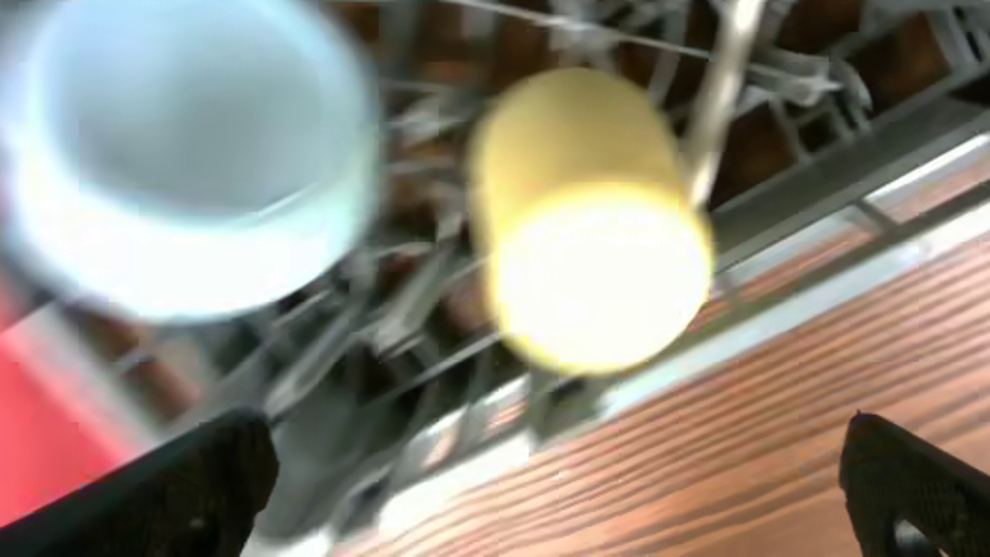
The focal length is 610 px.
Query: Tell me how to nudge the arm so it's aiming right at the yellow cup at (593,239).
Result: Right by 1.0 cm; up by 0.1 cm
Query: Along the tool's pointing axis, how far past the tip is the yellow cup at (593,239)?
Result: Around 6.9 cm
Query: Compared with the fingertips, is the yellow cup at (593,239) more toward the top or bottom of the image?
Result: Top
